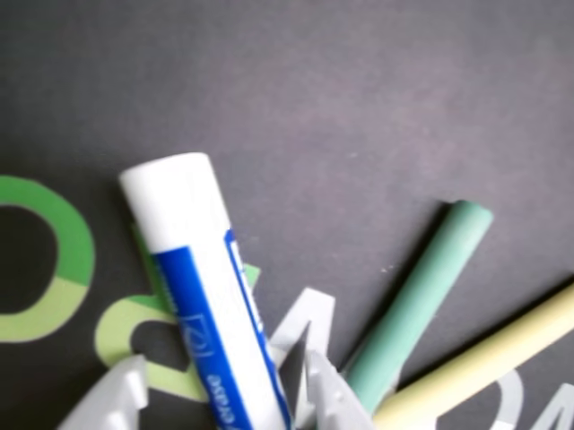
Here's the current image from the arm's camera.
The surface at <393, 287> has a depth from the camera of 0.089 m.
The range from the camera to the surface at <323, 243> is 0.084 m.
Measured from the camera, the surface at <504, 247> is 0.093 m away.
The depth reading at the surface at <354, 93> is 0.082 m.
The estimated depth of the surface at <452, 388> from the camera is 0.086 m.
